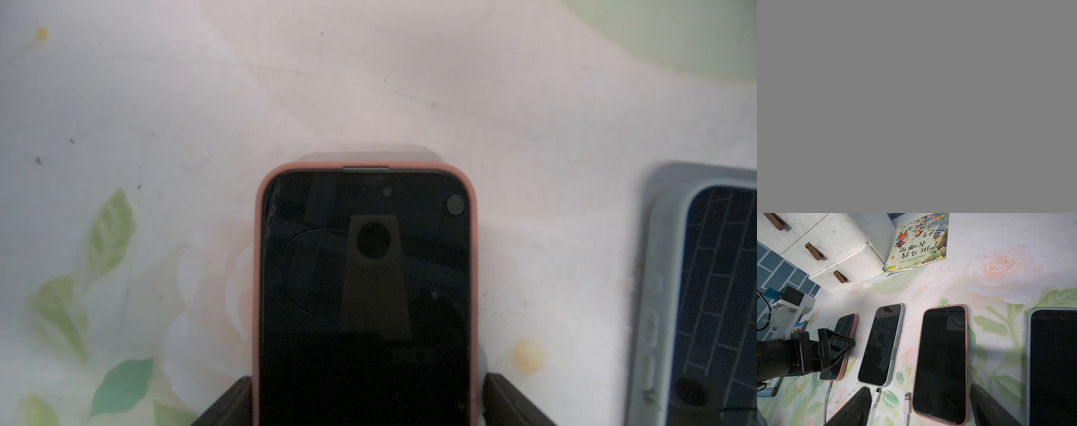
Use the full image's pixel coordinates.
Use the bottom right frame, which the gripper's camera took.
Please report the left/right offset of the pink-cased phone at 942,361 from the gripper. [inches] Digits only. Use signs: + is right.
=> 1.4
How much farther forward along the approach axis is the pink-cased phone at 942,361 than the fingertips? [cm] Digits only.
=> 7.0
